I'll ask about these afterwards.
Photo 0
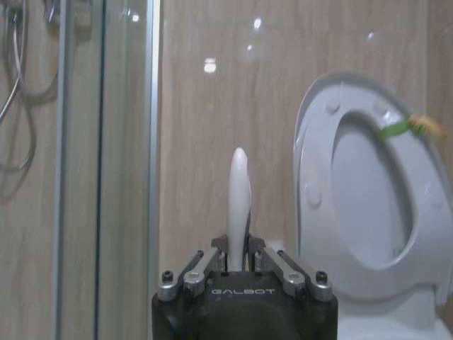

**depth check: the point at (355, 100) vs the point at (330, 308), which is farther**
point at (355, 100)

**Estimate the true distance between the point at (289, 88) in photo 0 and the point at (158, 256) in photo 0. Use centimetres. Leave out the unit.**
69.9

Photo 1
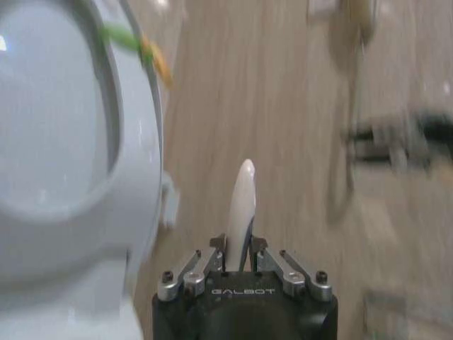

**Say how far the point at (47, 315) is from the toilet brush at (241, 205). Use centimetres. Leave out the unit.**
34.4

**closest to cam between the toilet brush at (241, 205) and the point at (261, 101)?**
toilet brush at (241, 205)

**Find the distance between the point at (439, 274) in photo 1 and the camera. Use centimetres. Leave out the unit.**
42.8

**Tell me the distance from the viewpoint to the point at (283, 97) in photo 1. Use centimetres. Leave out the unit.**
68.3

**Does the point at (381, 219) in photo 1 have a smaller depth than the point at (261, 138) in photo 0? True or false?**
True.

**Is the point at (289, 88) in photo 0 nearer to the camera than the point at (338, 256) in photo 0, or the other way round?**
point at (338, 256) in photo 0

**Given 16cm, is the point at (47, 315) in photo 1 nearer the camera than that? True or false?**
False.

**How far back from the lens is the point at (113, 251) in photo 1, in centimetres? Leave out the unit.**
40.2

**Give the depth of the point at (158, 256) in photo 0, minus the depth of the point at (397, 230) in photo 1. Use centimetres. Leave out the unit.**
37.8

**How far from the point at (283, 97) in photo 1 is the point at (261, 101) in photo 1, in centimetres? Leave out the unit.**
7.1

